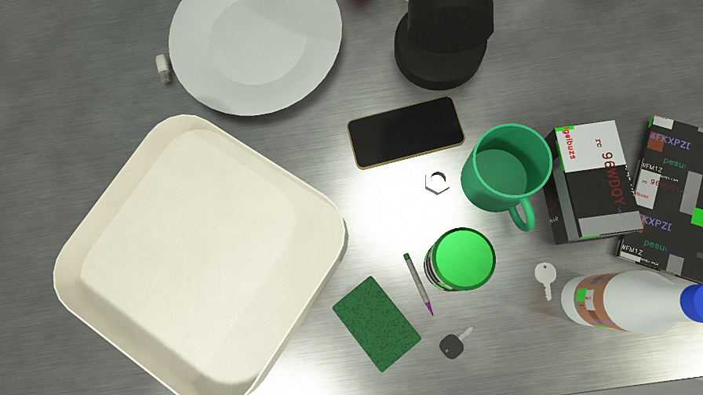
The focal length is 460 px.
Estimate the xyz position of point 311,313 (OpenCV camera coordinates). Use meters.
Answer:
(-0.053, 0.151, 0.594)

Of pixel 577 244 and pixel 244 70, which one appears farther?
pixel 244 70

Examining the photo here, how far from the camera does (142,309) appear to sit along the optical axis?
0.609 metres

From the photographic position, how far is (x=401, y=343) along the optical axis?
21.39 inches

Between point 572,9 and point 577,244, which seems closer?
point 577,244

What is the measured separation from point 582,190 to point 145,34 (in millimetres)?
655

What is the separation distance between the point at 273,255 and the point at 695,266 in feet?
1.733

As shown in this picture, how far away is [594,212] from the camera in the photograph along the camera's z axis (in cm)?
51.5

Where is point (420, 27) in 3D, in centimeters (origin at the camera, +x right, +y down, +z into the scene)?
(7.8, -19.1, 51.1)

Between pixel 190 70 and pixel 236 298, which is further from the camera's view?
pixel 190 70

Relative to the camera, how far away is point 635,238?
0.570 metres

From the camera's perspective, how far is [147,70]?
27.11 inches

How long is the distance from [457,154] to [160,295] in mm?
445

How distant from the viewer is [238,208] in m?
0.628

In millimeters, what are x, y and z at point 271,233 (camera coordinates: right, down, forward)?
(-108, 49, 617)

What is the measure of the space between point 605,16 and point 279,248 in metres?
0.563

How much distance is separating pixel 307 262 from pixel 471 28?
350 mm

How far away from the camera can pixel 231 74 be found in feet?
2.204

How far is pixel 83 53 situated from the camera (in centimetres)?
70.3

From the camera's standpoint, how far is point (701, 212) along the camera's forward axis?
1.873ft

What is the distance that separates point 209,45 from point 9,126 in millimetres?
325
